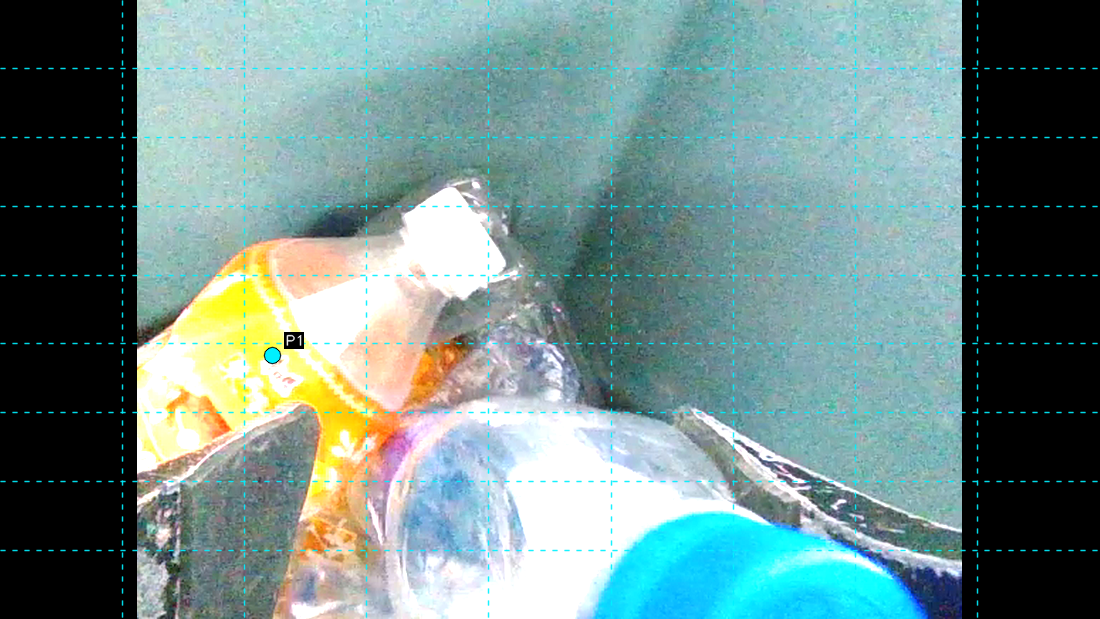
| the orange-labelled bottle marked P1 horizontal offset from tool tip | 2.7 inches left |
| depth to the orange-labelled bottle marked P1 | 7.3 inches |
